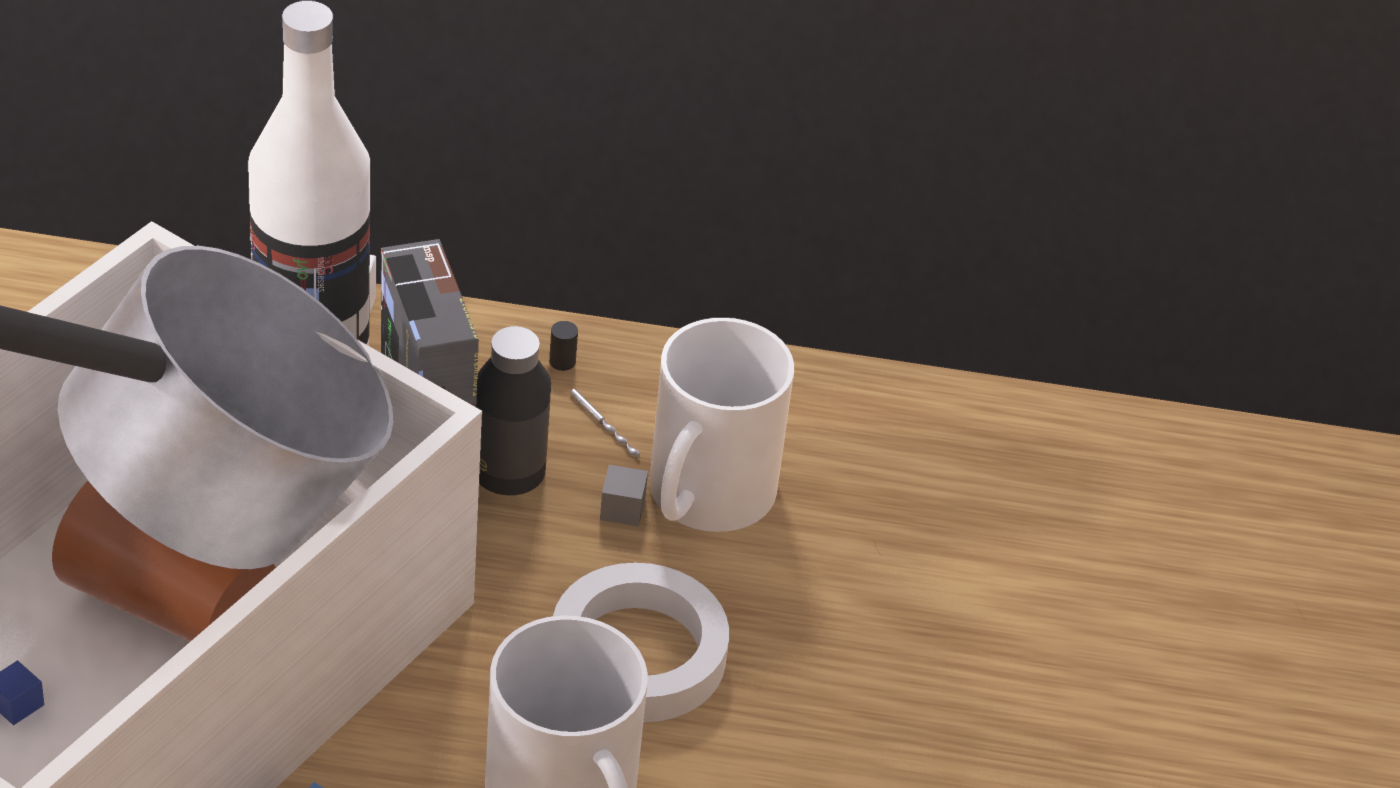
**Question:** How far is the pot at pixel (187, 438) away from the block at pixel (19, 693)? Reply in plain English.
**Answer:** Roughly 0.22 m in a straight line.

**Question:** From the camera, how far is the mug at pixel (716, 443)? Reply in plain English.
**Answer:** 1.89 m from the camera.

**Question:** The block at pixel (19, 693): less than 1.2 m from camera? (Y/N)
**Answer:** N.

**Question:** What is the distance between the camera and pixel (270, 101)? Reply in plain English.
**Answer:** It's 2.31 m away.

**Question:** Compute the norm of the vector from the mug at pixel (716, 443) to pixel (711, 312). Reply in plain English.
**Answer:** They're about 0.52 m apart.

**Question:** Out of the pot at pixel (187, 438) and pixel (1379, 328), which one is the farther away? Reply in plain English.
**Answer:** Pixel (1379, 328) sits farther back.

